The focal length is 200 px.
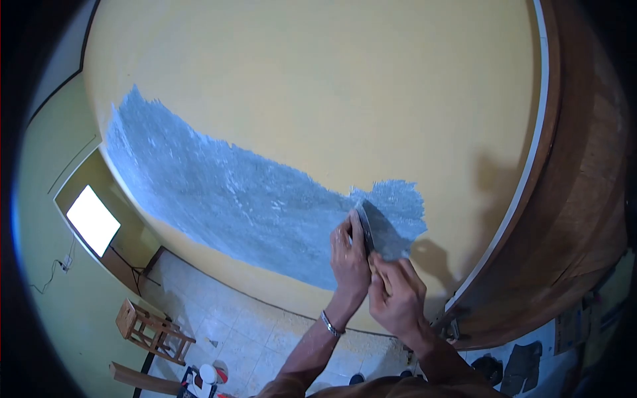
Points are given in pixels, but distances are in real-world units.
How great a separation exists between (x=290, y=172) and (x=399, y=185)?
0.211 meters

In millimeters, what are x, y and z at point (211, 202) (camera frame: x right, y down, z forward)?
(-407, 7, 619)

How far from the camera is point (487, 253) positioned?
0.875 feet

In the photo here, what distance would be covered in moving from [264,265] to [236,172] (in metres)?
0.530

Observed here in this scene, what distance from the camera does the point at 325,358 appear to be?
31.5 centimetres

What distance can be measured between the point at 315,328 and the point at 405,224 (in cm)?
27.1

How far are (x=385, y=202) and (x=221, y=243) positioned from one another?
0.804 m

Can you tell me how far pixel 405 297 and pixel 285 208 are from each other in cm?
34.9

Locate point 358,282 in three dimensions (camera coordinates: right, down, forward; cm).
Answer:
(4.7, 13.6, 31.9)

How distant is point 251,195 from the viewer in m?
0.506

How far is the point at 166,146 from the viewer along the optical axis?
1.625 feet

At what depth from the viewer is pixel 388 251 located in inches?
18.65

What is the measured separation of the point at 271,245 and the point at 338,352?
3.733 feet

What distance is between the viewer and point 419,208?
358 millimetres

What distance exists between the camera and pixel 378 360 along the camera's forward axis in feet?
3.727

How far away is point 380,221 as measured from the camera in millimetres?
418

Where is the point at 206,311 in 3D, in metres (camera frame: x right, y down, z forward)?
(-1.380, 1.235, 1.718)

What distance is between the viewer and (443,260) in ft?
1.439
